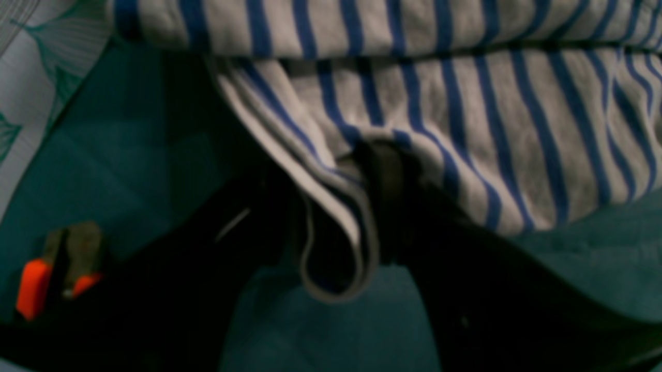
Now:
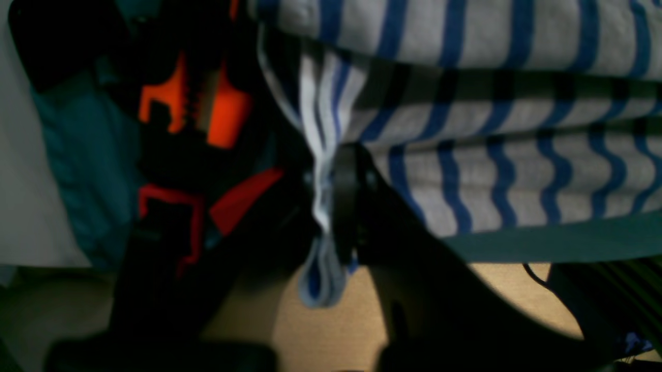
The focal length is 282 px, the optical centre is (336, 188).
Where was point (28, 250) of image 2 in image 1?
out of view
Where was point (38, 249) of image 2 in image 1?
out of view
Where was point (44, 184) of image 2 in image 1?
out of view
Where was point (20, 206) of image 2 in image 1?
out of view
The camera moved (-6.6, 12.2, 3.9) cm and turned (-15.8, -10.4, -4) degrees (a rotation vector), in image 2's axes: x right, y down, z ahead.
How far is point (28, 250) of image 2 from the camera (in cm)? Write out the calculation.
Match in image 1: out of view, so can't triangulate
Depth ≈ 15.8 cm
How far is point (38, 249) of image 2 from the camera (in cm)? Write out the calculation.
Match in image 1: out of view, so can't triangulate
Depth ≈ 15.7 cm
